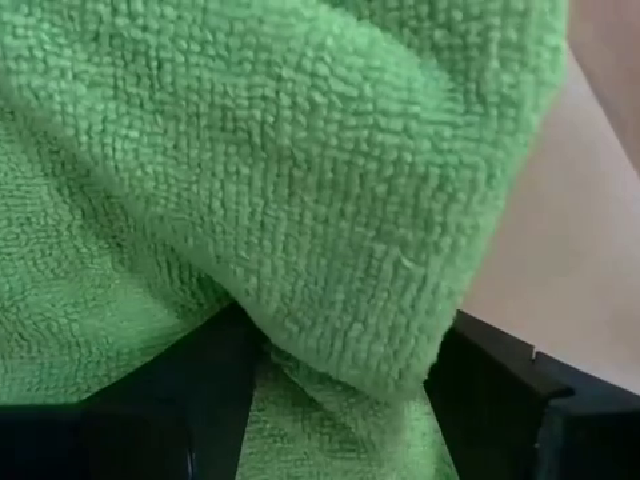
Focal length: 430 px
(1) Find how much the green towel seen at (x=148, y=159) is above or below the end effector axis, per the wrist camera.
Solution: In the end effector frame, the vertical misalignment between the approach axis and the green towel seen at (x=148, y=159) is 4.3 cm up.
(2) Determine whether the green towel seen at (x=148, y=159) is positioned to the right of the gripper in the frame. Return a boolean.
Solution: false
